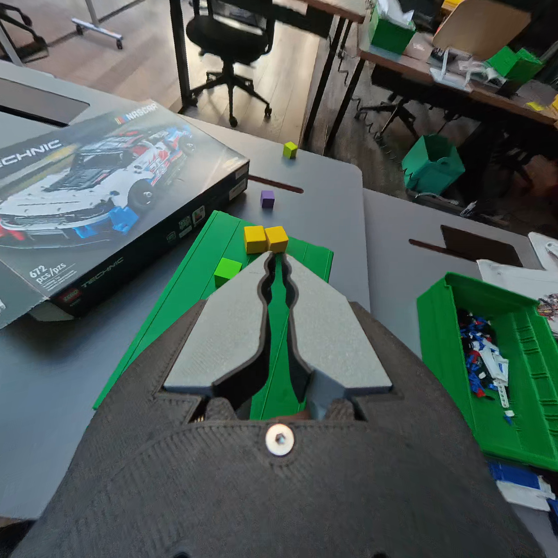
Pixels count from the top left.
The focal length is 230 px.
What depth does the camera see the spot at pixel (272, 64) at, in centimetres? 258.8 cm, roughly.
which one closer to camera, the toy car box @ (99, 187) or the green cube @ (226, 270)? Should be the green cube.
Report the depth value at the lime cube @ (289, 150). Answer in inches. That's 23.3 in.
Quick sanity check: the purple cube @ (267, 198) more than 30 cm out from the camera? Yep.
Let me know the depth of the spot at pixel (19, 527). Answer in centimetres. That's 23.3 cm.
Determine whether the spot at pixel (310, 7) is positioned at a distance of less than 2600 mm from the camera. Yep.
